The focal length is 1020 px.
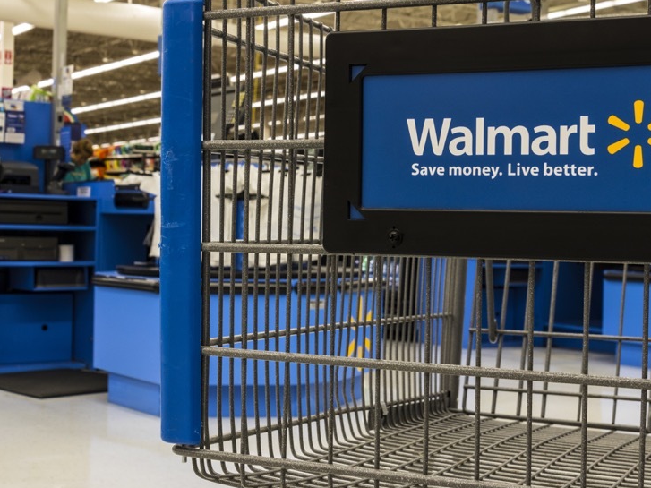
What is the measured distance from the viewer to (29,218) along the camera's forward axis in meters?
6.08

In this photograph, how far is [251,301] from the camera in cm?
420

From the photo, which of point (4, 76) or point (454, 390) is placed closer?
point (454, 390)

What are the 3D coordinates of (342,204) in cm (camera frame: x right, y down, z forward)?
(2, -4, 107)

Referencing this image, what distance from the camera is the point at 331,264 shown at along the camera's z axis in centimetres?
139

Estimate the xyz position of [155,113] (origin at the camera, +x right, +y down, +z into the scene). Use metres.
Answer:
(-5.03, -3.87, 30.02)

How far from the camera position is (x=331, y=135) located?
106 cm

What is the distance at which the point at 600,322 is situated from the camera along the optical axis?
7.91m

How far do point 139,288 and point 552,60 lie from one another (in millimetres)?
4105

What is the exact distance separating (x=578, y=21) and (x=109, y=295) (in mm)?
4429

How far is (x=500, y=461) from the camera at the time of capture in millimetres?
1298

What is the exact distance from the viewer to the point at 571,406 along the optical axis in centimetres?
506

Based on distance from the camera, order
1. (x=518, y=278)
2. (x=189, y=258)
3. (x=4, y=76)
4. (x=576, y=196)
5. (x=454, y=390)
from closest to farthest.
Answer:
(x=576, y=196) < (x=189, y=258) < (x=454, y=390) < (x=518, y=278) < (x=4, y=76)

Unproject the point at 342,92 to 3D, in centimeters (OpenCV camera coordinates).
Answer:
(2, -16, 106)

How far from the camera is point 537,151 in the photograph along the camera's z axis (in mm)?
980

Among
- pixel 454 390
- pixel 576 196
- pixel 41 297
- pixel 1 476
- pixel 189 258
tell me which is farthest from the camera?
pixel 41 297

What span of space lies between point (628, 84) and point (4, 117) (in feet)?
19.7

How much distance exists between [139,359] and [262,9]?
395 centimetres

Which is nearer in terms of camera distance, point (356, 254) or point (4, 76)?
point (356, 254)

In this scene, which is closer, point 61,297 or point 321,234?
point 321,234

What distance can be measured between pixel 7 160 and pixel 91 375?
4.92ft

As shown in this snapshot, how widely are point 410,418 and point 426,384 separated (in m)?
0.59

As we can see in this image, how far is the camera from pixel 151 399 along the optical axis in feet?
15.8
